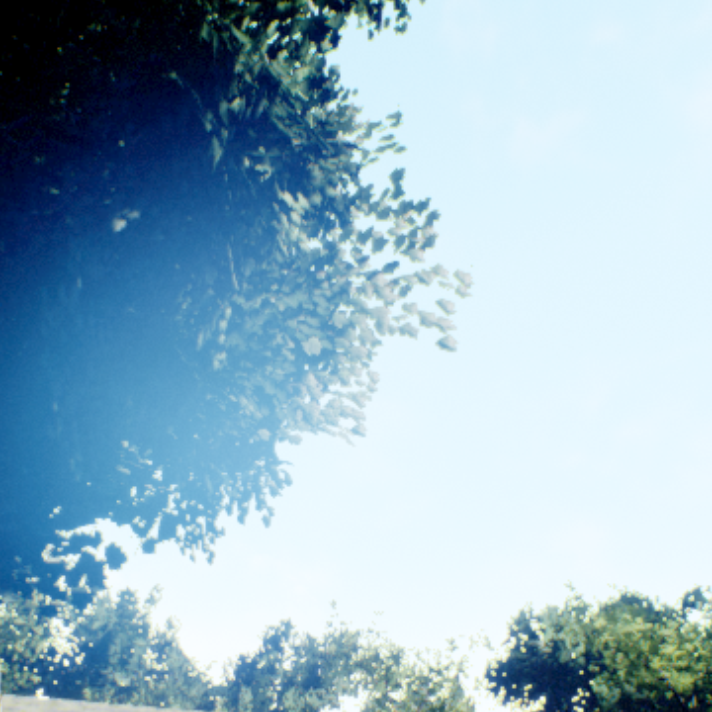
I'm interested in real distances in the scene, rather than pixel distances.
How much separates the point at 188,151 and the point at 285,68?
6.80ft

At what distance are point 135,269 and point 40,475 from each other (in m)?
7.61

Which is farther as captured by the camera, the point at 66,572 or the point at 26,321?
the point at 66,572

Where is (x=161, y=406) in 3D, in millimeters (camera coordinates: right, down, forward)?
(-3018, 811, 9583)

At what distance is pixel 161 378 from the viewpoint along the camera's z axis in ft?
31.6

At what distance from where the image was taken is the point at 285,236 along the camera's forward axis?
397 inches

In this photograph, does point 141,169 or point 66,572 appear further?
point 66,572

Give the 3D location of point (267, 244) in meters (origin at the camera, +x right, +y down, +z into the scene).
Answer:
(-1.20, -1.41, 8.71)

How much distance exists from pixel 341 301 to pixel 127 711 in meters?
24.0

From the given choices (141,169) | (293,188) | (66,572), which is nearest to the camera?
(141,169)

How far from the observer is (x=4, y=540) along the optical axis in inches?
659

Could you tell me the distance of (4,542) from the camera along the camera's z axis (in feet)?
58.4

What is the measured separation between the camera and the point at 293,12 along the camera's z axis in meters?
8.94

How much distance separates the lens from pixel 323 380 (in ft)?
56.4

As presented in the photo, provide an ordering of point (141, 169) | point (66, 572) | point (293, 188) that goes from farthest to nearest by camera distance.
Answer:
point (66, 572)
point (293, 188)
point (141, 169)

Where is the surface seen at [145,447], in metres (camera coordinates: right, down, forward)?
(-6.40, 2.83, 18.56)

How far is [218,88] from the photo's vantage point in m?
8.06

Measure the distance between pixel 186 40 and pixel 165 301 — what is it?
10.6 ft

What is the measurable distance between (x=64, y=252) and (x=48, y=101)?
2.70m

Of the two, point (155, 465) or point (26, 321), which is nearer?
point (26, 321)

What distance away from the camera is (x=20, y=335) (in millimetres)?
12514

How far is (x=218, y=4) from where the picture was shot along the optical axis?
9.18 m

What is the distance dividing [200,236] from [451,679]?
225ft
